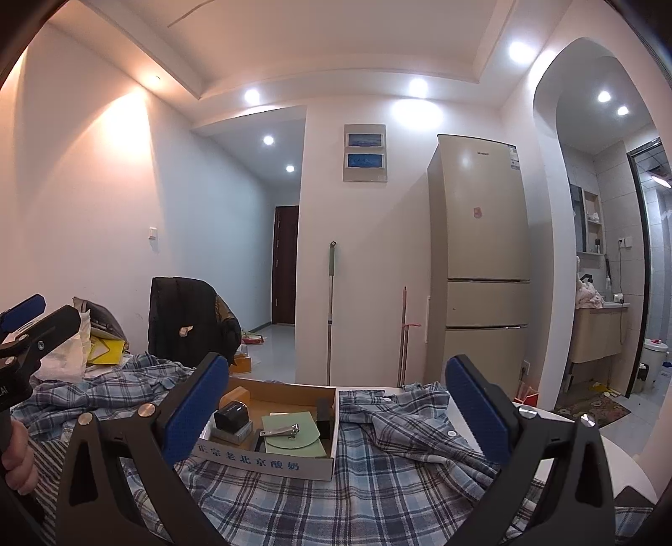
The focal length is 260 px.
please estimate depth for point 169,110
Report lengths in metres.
About 1.635 metres.
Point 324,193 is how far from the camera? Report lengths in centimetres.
It's 183.0 centimetres away.
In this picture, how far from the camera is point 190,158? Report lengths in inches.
I'd estimate 83.8 inches.
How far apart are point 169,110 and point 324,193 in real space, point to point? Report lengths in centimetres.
I get 175.6 centimetres.
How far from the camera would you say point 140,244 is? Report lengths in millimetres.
The depth is 1638 millimetres.
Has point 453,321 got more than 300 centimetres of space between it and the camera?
no
